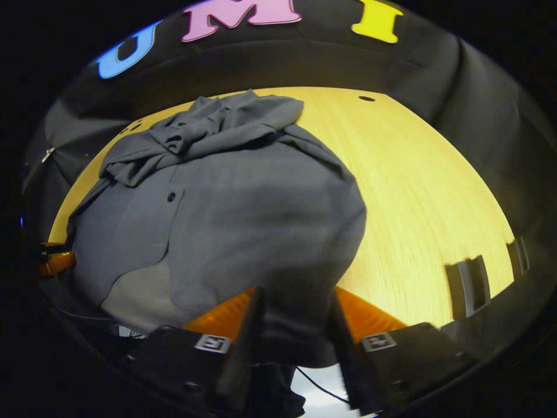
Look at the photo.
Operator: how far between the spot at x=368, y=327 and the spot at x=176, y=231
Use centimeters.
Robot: 20.1 cm.
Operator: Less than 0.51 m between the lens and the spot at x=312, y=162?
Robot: Yes.
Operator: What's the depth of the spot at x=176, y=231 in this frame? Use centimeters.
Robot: 18.3 cm.
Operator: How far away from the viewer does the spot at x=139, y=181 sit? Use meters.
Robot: 0.248 m.
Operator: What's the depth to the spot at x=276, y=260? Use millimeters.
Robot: 154 mm.
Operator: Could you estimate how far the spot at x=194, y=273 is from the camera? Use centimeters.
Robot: 15.2 cm.
